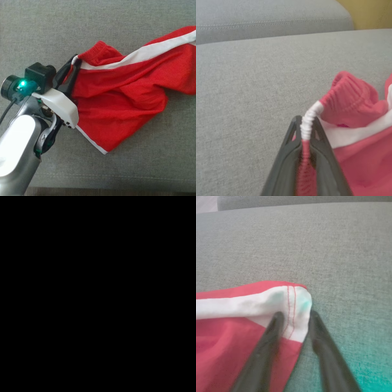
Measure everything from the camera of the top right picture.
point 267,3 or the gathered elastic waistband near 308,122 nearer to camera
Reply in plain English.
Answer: The gathered elastic waistband near 308,122 is closer.
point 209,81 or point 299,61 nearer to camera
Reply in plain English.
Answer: Point 209,81 is closer.
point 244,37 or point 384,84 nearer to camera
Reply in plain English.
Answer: Point 384,84 is closer.
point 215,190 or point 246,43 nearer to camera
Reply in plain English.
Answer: Point 215,190 is closer.
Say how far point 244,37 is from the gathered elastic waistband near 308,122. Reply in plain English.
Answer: ~42.5 cm
